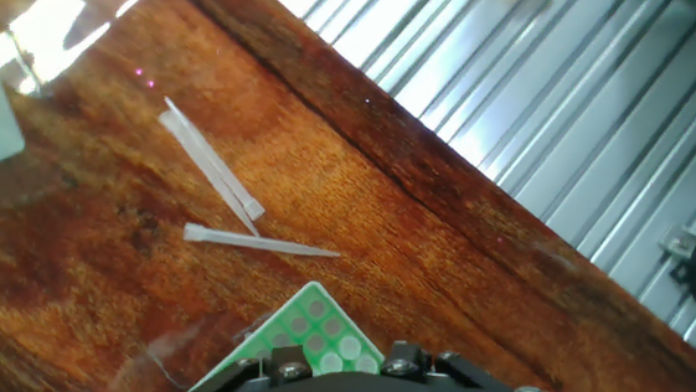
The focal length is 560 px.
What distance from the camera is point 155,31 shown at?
1.876 feet

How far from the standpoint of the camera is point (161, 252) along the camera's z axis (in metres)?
0.540

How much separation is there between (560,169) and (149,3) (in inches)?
17.80

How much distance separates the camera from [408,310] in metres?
0.544

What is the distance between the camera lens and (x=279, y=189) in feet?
1.820

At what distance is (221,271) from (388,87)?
249mm

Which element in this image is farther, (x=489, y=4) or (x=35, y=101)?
(x=489, y=4)

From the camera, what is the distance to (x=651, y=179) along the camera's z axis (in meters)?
0.579

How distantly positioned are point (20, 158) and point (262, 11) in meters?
0.276

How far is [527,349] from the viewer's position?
545 mm

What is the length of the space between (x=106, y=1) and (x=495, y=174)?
0.431 metres

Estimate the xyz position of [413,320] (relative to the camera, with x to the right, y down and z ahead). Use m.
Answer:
(0.064, 0.121, 0.543)

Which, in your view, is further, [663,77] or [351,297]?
[663,77]

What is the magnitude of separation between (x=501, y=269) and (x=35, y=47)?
512 mm

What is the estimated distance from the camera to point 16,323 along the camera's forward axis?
1.717ft

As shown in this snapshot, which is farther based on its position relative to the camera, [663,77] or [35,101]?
[663,77]

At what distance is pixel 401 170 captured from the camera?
1.851 feet

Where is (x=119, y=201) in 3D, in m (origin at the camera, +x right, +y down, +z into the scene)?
(-0.220, 0.005, 0.544)

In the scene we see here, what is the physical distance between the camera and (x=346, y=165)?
1.844 feet

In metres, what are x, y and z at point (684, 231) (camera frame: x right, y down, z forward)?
(0.341, 0.036, 0.567)

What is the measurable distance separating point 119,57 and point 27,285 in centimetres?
23.6
